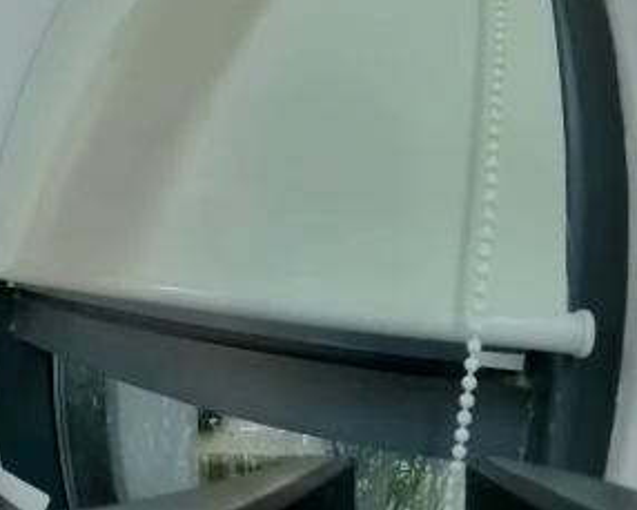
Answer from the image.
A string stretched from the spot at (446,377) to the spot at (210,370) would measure 20 centimetres.
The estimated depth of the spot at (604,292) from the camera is 13 centimetres.
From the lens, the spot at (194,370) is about 30 centimetres away.
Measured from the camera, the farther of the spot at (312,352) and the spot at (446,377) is the spot at (312,352).
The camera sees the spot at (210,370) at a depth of 29 centimetres.
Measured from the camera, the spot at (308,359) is 25 centimetres away.
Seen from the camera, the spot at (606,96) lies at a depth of 14 centimetres.
